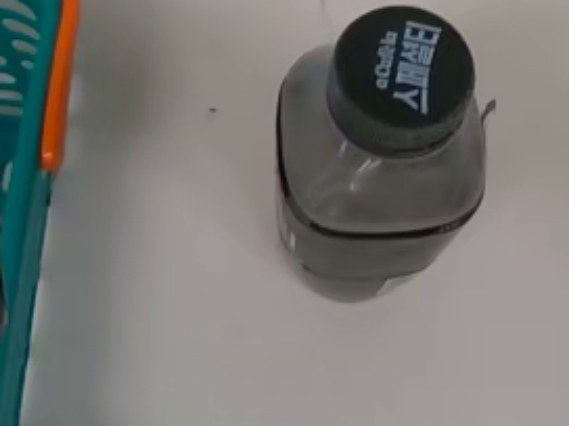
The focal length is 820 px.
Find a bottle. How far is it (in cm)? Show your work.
Pixel: (379, 168)
Endpoints: (275, 149), (486, 149)
Size in pixels = 486 - 275 = 211 px
Physical size: about 6.5 cm
Depth = focal length * physical size / size in pixels = 820 * 6.5 / 211 = 25.3 cm
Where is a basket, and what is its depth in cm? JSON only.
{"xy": [19, 282], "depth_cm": 30.1}
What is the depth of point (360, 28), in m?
0.22
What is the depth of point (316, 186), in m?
0.24
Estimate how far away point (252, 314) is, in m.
0.36
